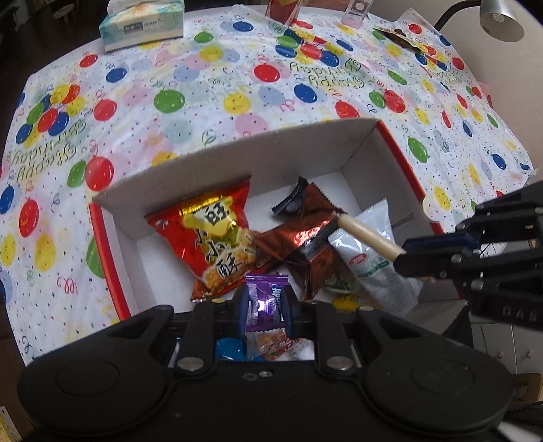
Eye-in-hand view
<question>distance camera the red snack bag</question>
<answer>205 millimetres</answer>
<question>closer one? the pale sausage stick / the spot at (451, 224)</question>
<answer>The pale sausage stick</answer>
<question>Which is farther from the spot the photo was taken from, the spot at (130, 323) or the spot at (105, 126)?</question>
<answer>The spot at (105, 126)</answer>
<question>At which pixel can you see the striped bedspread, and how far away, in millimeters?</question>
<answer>I don't see any striped bedspread in this image.</answer>
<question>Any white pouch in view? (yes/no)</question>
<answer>Yes</answer>
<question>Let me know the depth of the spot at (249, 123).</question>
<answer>319 millimetres</answer>
